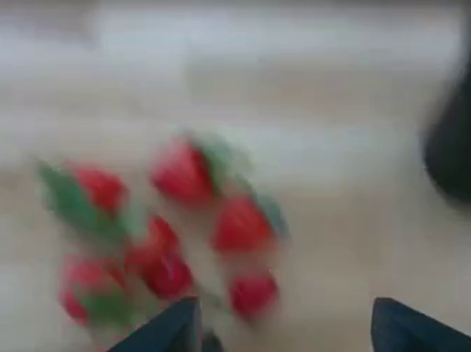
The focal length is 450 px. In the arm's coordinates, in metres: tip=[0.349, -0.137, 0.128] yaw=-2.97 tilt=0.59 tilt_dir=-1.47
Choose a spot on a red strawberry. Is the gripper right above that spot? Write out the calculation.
Red strawberry: at (252, 288)
Where the gripper would land: (265, 334)
Offset right in the image ≈ -0.007 m
Offset up in the image ≈ 0.025 m
Image right, in the arm's axes = (cos(yaw), sin(yaw)) = (cos(-2.97), sin(-2.97)) = (-0.985, -0.171)
Image up, in the arm's axes = (-sin(yaw), cos(yaw)) = (0.171, -0.985)
Move = offset right × image right + offset up × image up = -0.007 × (-0.985, -0.171) + 0.025 × (0.171, -0.985) = (0.011, -0.023) m
New position = tip + move = (0.349, -0.137) + (0.011, -0.023) = (0.360, -0.160) m
Distance to move = √(0.011² + (-0.023)²) = 0.025 m
Lined up (within 0.02 m)? 0.025 ≥ 0.02, so no
